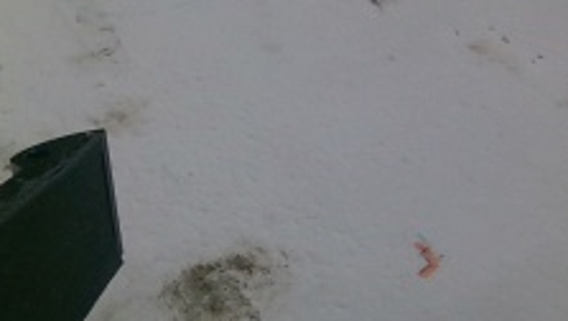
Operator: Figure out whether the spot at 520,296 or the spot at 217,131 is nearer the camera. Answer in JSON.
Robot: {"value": "spot at 520,296"}
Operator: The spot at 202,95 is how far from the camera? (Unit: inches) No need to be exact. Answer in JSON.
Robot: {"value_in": 8}
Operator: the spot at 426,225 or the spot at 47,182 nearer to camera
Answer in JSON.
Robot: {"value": "spot at 47,182"}
